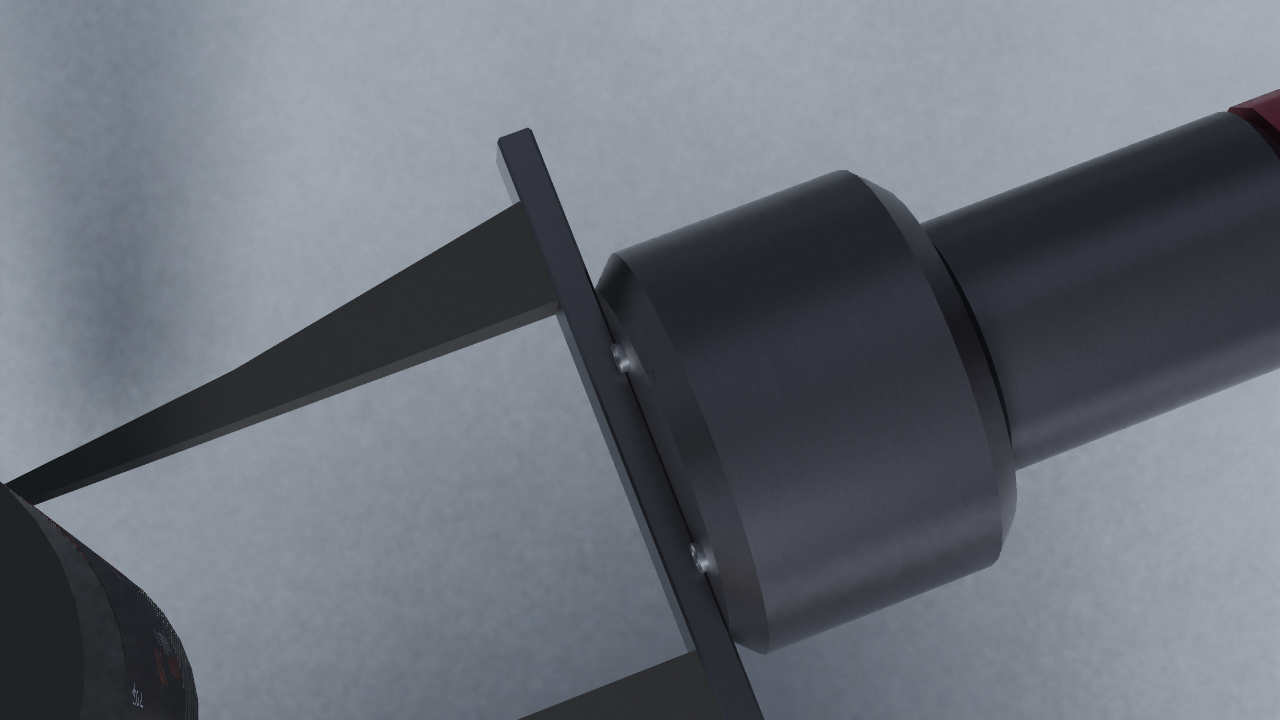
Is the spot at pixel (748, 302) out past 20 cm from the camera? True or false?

true

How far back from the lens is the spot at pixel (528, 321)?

43.6 cm

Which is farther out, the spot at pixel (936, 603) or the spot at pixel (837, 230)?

the spot at pixel (936, 603)

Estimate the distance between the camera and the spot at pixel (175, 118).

60.9 cm

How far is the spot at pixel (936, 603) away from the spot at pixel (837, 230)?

20.5 cm

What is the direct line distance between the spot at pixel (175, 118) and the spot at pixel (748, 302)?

24.4 cm

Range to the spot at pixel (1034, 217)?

42.4 cm

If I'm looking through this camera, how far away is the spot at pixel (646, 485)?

42.2 cm

